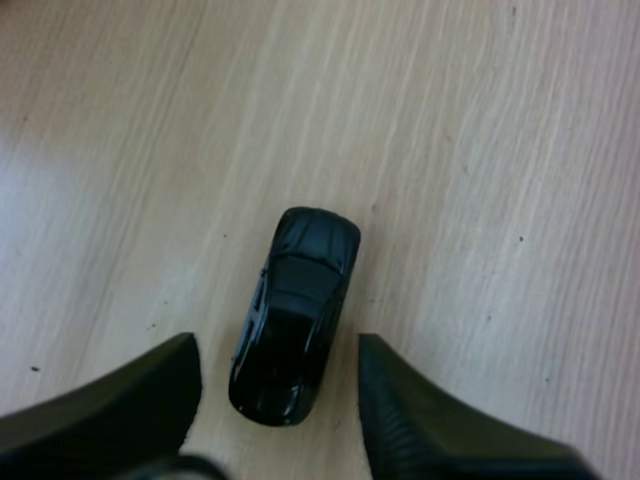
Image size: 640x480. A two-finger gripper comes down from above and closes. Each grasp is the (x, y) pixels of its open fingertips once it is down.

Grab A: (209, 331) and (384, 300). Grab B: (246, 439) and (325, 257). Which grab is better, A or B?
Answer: A

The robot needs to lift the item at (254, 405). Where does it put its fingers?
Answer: [[225, 289], [370, 332]]

